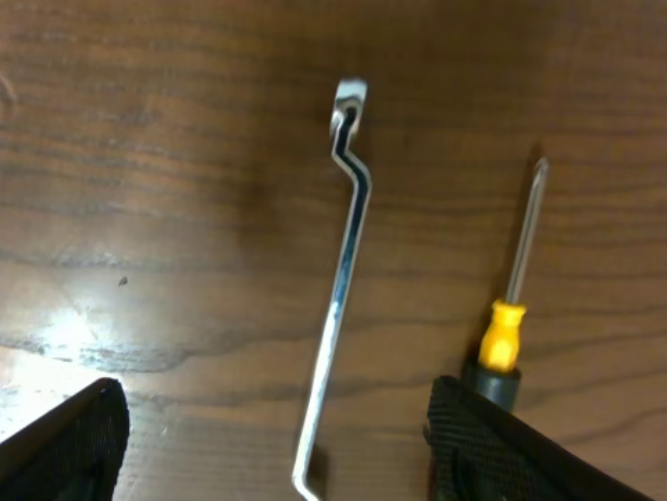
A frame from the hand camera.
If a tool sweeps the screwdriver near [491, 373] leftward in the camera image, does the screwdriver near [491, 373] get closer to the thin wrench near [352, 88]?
yes
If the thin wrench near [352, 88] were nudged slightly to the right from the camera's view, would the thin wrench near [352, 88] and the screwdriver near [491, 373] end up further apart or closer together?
closer together
